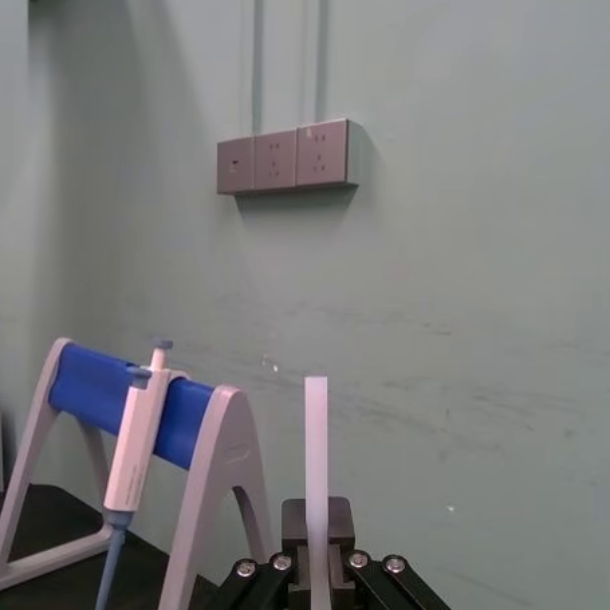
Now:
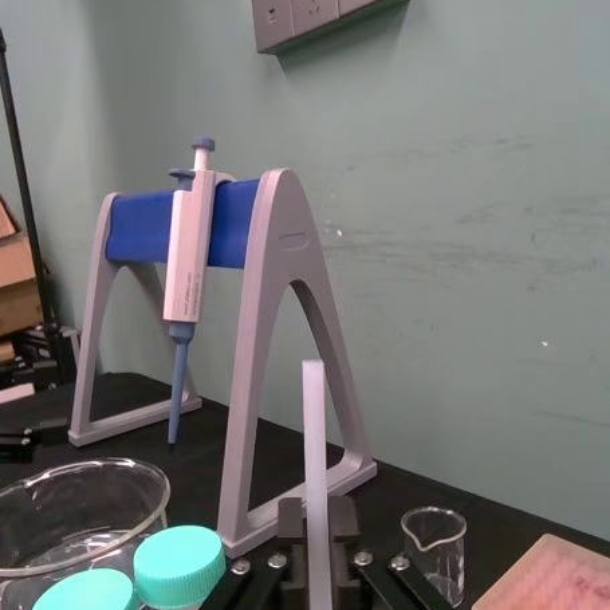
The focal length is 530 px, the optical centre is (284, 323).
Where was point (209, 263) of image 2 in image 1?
[155, 453]
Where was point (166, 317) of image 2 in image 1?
[108, 505]
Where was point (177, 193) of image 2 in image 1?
[132, 390]
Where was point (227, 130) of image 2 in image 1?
[178, 249]
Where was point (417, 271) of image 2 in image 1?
[343, 420]
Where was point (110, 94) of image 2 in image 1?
[66, 184]
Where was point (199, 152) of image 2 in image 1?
[157, 351]
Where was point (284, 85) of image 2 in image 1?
[239, 224]
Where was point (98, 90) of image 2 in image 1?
[54, 177]
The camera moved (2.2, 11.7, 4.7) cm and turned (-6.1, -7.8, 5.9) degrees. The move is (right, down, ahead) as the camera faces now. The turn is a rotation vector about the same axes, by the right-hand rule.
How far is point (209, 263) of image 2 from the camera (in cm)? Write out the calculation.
In image 1: (155, 453)
Lens distortion: small
Corrected for the turn = (155, 453) rotated by (6.1, 7.8, -5.9) degrees = (242, 401)
Parallax in y = 401 - 263 = 138 px
Pixels from centre = 401 - 323 = 78 px
Depth = (focal length * move down - pixels from centre * move ahead) / parallax = (530 * 11.7 - 78 * 4.7) / 138 = (6201 - 366.6) / 138 = 5834.4 / 138 = 42.3 cm
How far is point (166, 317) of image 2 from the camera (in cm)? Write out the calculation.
In image 1: (108, 505)
Lens distortion: small
Corrected for the turn = (108, 505) rotated by (6.1, 7.8, -5.9) degrees = (204, 452)
Parallax in y = 452 - 317 = 135 px
Pixels from centre = 452 - 323 = 129 px
Depth = (focal length * move down - pixels from centre * move ahead) / parallax = (530 * 11.7 - 129 * 4.7) / 135 = (6201 - 606.3) / 135 = 5594.7 / 135 = 41.4 cm
